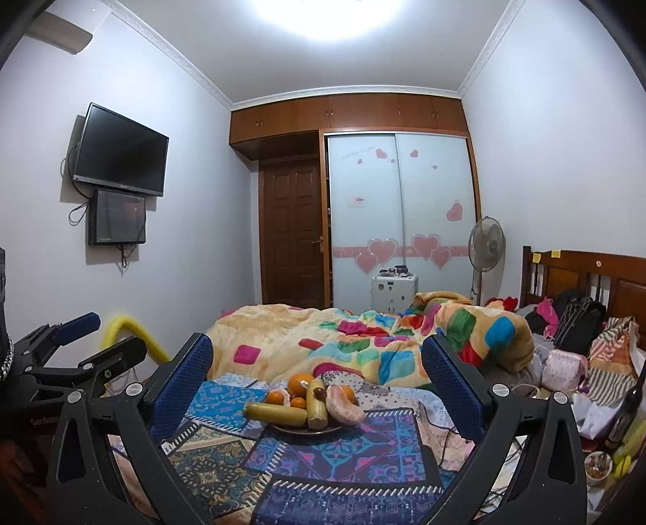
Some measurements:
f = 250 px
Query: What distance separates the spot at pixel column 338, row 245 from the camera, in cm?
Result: 231 cm
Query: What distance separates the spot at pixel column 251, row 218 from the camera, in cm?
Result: 304 cm
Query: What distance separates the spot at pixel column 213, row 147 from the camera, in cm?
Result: 209 cm
